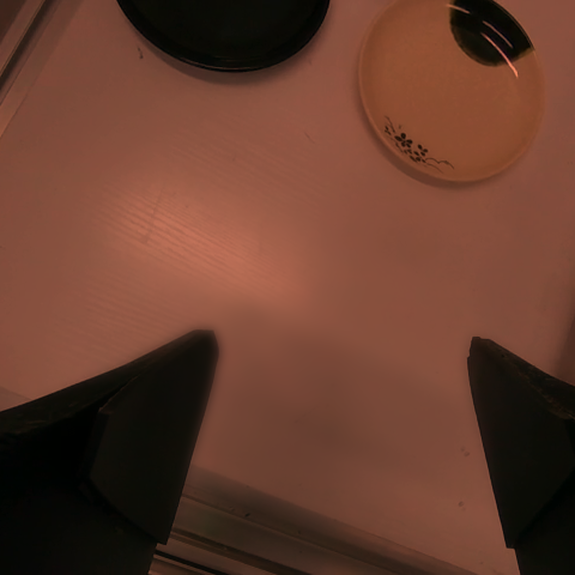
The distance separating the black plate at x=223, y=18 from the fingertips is 29 centimeters.
